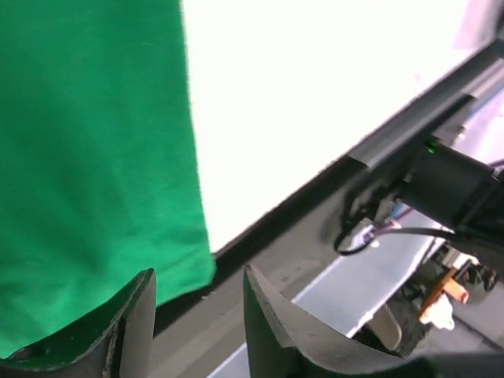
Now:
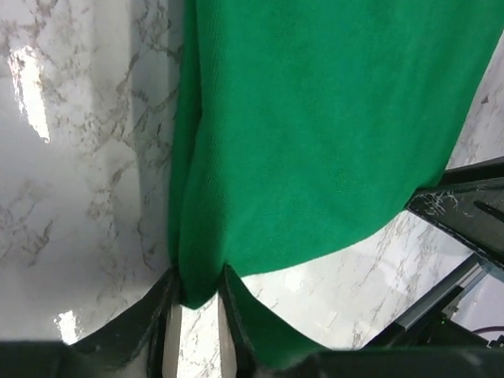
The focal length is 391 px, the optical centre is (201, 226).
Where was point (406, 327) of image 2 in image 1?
[369, 164]
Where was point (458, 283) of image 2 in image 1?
[464, 90]
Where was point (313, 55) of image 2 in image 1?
out of view
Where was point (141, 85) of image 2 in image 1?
out of view
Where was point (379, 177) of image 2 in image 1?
out of view
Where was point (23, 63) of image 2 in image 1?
out of view
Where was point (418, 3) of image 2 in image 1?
out of view
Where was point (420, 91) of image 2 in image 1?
out of view
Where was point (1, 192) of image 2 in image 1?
out of view
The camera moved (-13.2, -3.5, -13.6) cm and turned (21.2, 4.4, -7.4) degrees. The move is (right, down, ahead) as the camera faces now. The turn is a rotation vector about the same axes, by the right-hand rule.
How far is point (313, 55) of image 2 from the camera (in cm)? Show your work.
Same point in image 1: out of view, so can't triangulate
Depth by eye ≈ 14.0 cm
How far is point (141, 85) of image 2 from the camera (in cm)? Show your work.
Same point in image 1: out of view, so can't triangulate
Depth by eye ≈ 10.9 cm
